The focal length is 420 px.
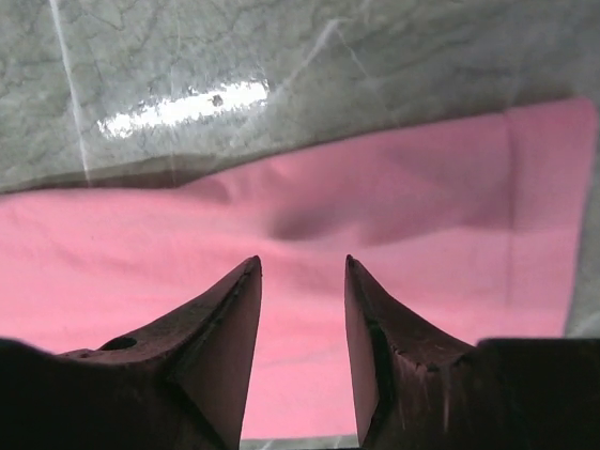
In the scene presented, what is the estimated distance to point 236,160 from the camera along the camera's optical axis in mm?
153

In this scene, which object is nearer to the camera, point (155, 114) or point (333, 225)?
point (155, 114)

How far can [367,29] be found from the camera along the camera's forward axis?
12.0 centimetres

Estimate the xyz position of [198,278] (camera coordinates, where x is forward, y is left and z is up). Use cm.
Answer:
(19.0, 4.5, -2.4)

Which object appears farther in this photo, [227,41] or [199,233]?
[199,233]

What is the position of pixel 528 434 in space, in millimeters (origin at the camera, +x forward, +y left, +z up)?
(29, -16, -15)

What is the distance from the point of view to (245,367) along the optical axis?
0.121 metres

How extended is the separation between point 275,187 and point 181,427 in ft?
0.327

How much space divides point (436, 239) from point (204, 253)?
96 mm

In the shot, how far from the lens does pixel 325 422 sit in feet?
0.874

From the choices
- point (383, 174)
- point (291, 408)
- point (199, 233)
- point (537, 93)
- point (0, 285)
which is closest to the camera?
point (537, 93)

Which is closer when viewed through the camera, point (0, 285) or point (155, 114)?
point (155, 114)

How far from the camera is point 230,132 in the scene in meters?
0.146

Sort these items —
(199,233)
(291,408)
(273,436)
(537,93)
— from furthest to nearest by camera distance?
1. (273,436)
2. (291,408)
3. (199,233)
4. (537,93)

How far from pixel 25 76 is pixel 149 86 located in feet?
0.139

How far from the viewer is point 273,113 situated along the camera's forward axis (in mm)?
140

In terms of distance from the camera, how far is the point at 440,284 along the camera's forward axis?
180mm

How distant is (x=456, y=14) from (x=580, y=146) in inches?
2.46

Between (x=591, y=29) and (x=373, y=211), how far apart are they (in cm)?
8.7

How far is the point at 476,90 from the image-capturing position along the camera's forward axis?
127 mm

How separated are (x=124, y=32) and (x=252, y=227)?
8.0 centimetres

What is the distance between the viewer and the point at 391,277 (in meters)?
0.181

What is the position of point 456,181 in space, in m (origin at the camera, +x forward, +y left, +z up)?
(0.148, -0.056, 0.016)
